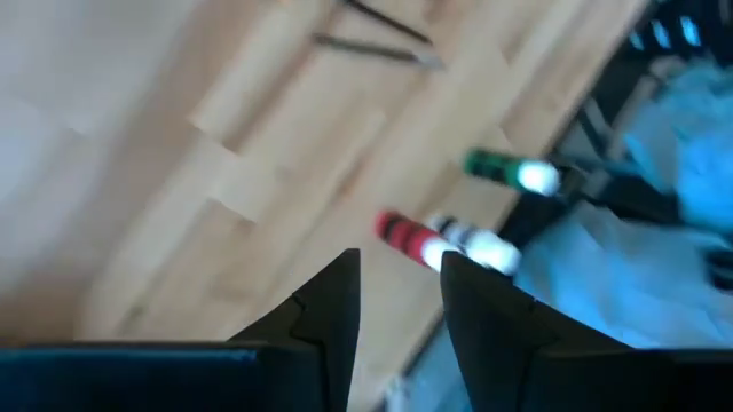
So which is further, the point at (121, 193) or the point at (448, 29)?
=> The point at (448, 29)
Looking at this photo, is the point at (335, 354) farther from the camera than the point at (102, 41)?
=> Nope
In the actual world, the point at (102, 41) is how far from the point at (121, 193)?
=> 0.101 m
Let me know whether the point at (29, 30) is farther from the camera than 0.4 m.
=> Nope
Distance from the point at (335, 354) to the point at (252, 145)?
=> 0.261 m
